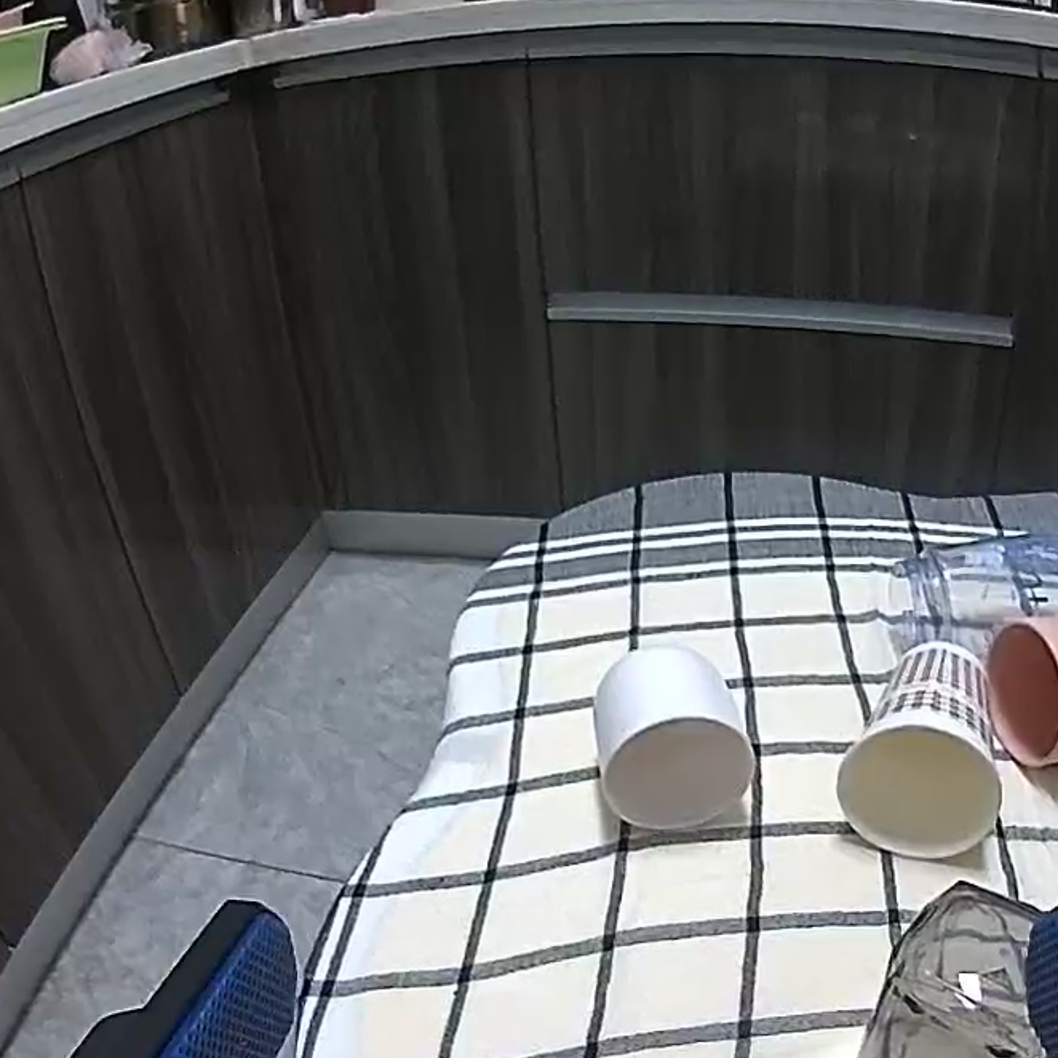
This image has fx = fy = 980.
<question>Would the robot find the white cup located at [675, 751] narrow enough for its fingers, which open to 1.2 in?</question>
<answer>No.</answer>
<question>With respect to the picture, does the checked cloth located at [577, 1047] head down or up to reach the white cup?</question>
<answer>Up.</answer>
